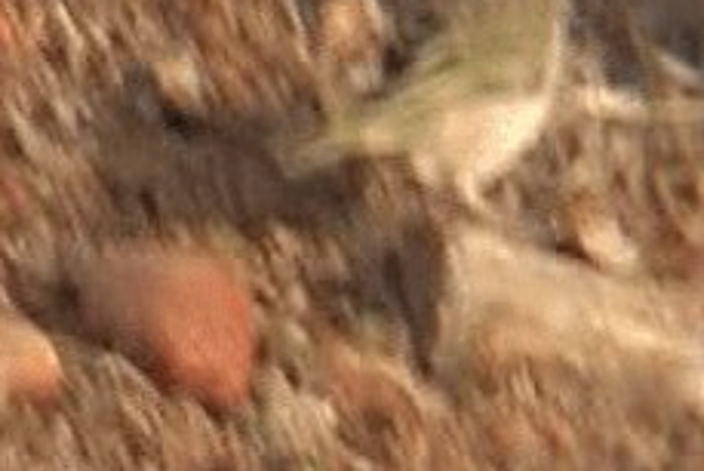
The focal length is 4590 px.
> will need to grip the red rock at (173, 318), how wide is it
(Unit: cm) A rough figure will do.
4 centimetres.
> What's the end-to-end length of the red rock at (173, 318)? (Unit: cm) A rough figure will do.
7 centimetres.
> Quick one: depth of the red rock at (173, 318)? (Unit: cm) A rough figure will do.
154 centimetres.
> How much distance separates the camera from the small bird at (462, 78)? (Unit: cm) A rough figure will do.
159 centimetres.
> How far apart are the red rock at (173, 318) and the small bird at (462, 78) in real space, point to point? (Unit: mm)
136 millimetres.
